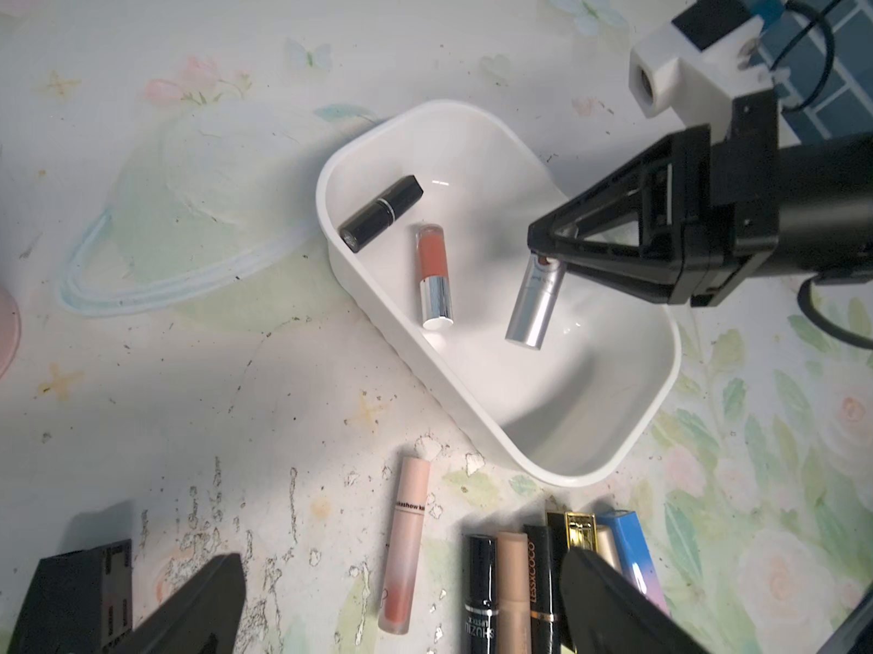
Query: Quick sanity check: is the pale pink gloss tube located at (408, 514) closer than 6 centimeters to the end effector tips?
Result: No.
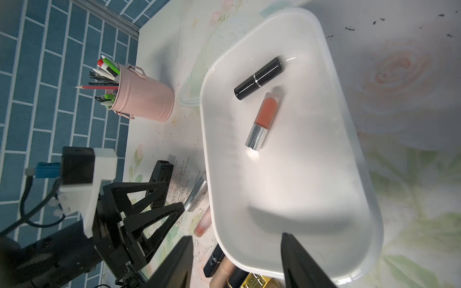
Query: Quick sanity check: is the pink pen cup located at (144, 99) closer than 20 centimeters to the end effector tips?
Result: No.
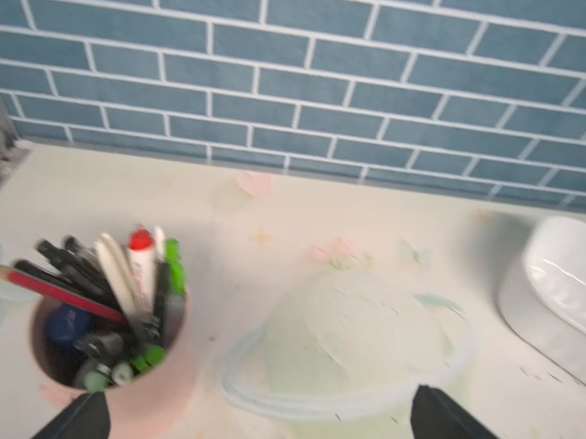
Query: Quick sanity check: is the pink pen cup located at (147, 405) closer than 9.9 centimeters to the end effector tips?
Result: No.
